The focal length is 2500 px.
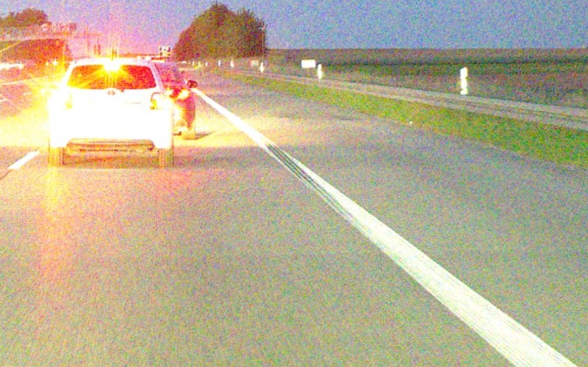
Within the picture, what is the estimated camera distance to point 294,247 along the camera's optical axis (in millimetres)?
19931

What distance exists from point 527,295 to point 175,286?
2.33 meters

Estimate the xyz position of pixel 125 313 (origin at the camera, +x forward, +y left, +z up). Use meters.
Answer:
(14.74, 0.99, -0.76)

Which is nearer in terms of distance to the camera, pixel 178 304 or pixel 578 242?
pixel 178 304

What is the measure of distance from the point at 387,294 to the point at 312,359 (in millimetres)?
3443

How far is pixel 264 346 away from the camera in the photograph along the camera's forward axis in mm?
13057

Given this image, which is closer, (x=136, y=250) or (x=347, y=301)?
(x=347, y=301)

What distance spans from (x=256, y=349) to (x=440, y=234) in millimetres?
8528

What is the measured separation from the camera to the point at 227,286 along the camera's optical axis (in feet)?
54.5

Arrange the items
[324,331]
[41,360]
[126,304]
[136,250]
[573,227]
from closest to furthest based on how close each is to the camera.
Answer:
[41,360] → [324,331] → [126,304] → [136,250] → [573,227]

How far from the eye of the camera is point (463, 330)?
45.8 feet

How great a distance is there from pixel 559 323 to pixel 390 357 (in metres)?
2.02

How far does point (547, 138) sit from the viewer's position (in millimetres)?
39424

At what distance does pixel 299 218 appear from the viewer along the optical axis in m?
23.6

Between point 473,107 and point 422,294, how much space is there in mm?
37770

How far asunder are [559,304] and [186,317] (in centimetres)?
237

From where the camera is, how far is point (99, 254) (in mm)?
19091

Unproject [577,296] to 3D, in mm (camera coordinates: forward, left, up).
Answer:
(15972, -1795, -710)

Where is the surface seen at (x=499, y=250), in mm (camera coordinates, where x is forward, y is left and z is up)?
(19642, -1603, -523)

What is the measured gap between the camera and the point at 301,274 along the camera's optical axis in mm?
17414

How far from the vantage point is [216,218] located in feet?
77.1

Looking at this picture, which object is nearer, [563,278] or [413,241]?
[563,278]

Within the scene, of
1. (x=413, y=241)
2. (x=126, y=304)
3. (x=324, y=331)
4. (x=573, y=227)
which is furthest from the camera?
(x=573, y=227)
